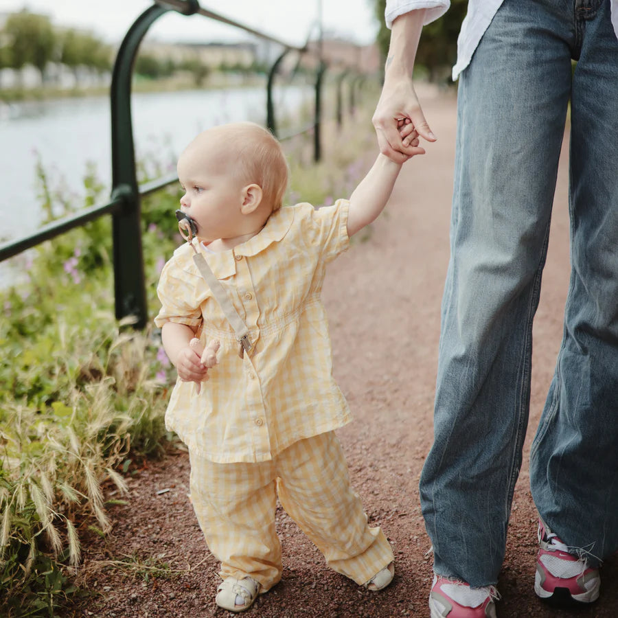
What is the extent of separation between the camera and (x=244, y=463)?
159 centimetres

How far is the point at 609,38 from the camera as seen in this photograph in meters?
1.32

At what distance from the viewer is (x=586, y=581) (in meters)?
1.62

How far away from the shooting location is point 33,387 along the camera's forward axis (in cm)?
268

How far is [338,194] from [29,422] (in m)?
4.35

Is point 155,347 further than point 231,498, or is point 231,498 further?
point 155,347

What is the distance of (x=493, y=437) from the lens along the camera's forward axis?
1511 mm

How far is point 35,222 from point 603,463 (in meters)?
3.73

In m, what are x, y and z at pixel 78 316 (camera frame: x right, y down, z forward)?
(-1.09, 0.04, 3.35)

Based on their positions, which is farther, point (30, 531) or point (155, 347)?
point (155, 347)

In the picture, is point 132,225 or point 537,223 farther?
point 132,225

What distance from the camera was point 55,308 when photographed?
3.89 m

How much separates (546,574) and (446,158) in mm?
9798

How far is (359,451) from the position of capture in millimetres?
2467

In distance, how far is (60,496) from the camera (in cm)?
200

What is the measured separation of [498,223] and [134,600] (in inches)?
48.6

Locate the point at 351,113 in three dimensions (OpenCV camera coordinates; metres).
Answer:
(0.79, -3.64, 13.22)

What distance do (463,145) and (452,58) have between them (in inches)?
1337

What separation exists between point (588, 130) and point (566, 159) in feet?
23.8

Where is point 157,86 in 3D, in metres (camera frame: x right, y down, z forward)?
(-1.72, -2.52, 8.05)

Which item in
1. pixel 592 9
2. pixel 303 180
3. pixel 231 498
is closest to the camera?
pixel 592 9

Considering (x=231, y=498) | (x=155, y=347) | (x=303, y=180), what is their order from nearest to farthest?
(x=231, y=498) → (x=155, y=347) → (x=303, y=180)

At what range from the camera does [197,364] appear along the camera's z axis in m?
1.42
